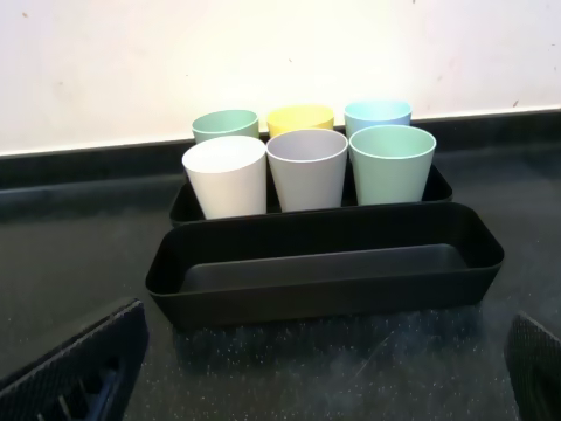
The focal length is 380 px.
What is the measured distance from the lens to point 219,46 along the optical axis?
1.432 ft

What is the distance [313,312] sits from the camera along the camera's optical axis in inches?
10.95

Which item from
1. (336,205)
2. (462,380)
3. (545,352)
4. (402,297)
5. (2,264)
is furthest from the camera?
(2,264)

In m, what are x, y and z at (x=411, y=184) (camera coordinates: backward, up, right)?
(-0.325, 0.023, 0.116)

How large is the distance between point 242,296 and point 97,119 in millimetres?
343

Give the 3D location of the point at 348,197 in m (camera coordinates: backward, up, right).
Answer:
(-0.376, 0.013, 0.069)

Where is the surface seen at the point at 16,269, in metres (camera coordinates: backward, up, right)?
(-0.379, -0.057, -0.252)

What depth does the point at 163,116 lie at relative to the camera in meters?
0.480

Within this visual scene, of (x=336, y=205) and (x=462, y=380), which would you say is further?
(x=336, y=205)

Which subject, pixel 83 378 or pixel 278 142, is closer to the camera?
pixel 83 378

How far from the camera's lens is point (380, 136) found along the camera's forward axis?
356 mm

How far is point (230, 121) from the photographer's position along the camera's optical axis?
440 mm

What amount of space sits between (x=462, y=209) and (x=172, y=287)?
0.816 feet

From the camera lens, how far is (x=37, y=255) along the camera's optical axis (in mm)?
394

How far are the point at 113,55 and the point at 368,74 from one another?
0.972ft

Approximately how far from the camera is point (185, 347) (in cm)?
27.8

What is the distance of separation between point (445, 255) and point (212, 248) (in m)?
0.207

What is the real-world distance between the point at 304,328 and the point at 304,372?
0.037 meters

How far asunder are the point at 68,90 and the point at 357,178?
365 mm

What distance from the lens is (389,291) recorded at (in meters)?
0.265

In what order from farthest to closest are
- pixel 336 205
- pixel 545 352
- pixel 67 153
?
pixel 67 153 > pixel 336 205 > pixel 545 352

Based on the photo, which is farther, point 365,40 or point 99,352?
point 365,40

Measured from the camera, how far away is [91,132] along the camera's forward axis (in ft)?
1.619
